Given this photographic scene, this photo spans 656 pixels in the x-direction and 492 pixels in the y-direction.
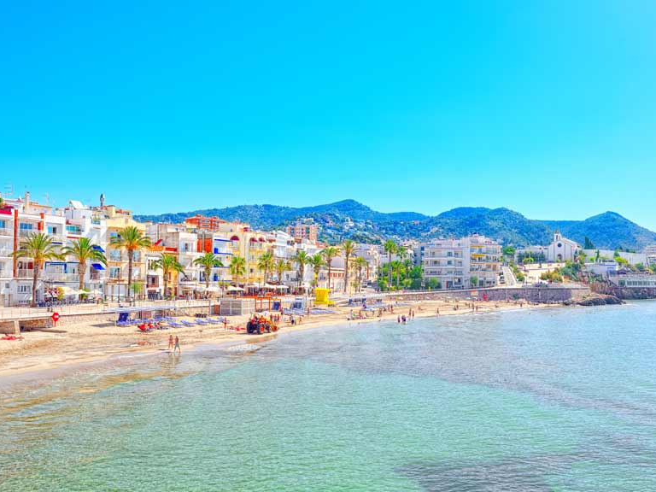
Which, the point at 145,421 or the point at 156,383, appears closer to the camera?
the point at 145,421

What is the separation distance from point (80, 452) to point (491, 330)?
57646 mm

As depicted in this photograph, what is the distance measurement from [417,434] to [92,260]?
5258cm

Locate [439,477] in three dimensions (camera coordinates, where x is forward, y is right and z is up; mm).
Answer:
(20795, 3988, -8285)

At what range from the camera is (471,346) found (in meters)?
56.2

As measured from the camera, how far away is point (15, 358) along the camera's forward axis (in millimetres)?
39377

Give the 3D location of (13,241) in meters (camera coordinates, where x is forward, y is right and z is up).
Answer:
(59.30, -31.32, 0.46)

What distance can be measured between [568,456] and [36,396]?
25.6 m

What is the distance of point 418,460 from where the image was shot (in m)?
22.6

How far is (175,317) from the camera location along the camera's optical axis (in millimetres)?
64488

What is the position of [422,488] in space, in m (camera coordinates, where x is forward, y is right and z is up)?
(19.88, 3.23, -8.26)

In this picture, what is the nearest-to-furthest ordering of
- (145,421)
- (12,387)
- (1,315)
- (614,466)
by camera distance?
(614,466) < (145,421) < (12,387) < (1,315)

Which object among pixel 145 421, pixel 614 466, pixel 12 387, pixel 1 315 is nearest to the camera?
pixel 614 466

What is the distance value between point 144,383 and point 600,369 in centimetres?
3260

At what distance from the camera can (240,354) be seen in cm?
4701

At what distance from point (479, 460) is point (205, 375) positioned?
67.3 feet

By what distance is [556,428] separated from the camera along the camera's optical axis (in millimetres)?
26945

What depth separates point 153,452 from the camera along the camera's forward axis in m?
22.9

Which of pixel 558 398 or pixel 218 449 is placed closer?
pixel 218 449

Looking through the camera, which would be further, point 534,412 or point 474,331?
point 474,331

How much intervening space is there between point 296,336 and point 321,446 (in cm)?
3558

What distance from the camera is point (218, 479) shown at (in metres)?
20.4

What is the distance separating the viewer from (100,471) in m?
20.7
